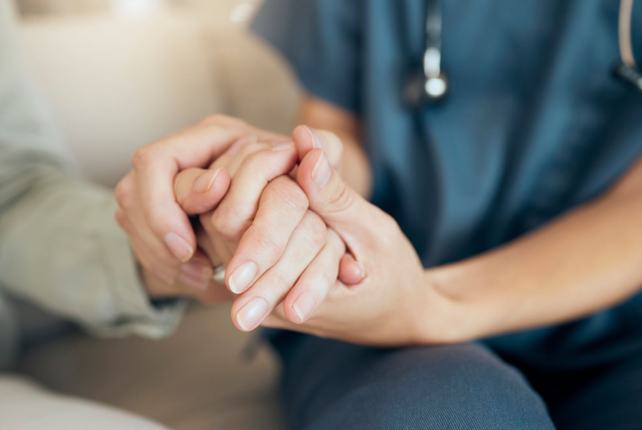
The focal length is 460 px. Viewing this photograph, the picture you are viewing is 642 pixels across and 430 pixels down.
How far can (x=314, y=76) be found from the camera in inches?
21.9

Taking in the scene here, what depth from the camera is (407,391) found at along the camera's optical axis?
1.00 feet

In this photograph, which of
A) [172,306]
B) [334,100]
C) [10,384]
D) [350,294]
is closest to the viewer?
[350,294]

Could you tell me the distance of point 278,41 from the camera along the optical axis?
59 centimetres

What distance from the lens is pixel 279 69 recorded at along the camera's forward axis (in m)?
0.77

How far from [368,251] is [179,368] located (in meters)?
0.35

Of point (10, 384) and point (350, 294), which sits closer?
point (350, 294)

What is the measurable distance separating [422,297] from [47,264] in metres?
0.36

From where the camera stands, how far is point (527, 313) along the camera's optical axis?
1.27ft

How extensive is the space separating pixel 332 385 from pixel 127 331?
216 mm

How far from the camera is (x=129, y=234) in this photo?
360 mm

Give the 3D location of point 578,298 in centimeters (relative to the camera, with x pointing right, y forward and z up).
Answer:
(21, 38, -7)

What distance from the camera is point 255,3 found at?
0.89m

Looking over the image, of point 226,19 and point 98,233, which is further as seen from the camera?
point 226,19

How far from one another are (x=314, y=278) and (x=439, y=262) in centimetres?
25

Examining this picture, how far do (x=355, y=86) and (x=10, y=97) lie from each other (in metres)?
0.37

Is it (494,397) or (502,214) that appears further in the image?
(502,214)

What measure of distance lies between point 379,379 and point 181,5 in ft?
3.30

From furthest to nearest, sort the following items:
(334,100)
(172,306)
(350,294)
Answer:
(334,100) > (172,306) > (350,294)

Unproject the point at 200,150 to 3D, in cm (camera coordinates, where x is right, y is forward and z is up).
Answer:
(-9, 33, 5)

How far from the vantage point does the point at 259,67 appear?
0.76m

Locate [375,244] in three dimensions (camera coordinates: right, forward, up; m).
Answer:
(0.03, 0.29, -0.02)

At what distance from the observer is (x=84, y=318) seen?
0.45 m
